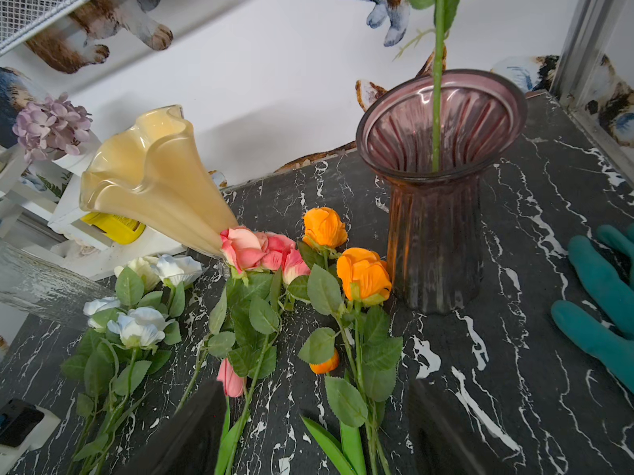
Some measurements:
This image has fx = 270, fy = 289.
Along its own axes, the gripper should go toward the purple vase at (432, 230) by 86 millimeters right and 1 millimeter up.
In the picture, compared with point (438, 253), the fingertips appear lower.
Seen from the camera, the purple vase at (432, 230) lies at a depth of 209 millimeters.
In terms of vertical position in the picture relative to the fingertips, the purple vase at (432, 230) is further up.
